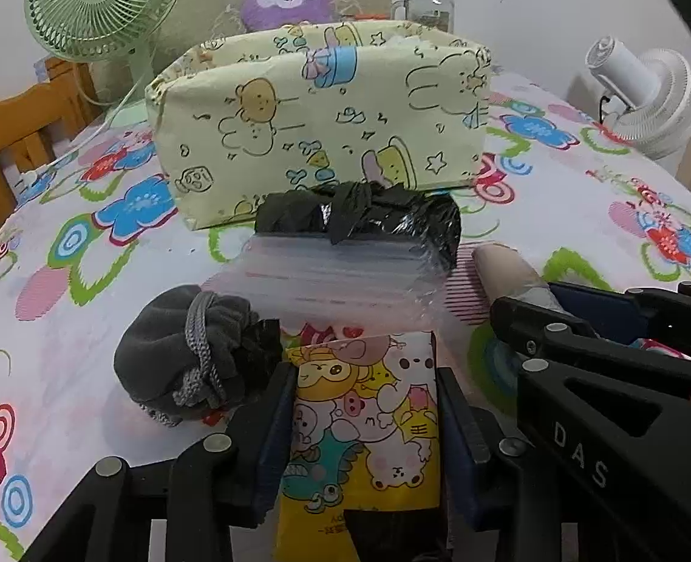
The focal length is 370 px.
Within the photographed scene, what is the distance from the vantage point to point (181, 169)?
0.187 m

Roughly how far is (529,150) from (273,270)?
24.6 centimetres

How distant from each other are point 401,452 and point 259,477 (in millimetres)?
40

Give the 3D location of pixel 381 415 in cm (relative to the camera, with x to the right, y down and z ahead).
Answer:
(1.0, 3.8, 10.0)

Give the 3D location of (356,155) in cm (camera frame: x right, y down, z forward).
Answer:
(0.6, -7.2, 20.6)

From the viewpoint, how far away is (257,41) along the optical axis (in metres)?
0.264

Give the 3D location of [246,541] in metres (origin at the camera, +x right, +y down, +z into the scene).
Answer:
(-0.035, 0.090, 0.103)

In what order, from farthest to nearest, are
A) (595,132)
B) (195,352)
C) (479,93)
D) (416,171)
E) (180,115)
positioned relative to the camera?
(595,132) > (416,171) > (479,93) > (180,115) > (195,352)

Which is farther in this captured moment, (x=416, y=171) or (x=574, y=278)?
(x=416, y=171)

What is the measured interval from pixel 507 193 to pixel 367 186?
11.3cm

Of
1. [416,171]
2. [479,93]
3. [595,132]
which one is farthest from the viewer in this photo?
[595,132]

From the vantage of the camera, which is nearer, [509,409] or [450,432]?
[450,432]

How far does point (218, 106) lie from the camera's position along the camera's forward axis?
0.167m

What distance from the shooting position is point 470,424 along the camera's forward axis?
0.084 m

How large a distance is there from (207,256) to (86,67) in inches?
22.94

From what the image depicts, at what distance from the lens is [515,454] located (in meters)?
0.068

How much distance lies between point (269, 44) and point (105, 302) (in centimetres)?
24.0

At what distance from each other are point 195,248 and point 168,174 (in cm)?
4.9

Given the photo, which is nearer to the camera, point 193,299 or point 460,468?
point 460,468

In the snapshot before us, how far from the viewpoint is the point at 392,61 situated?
16.8 cm

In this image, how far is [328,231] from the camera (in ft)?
0.562

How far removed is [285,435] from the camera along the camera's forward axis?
91 millimetres

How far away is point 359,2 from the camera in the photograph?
1.701 feet
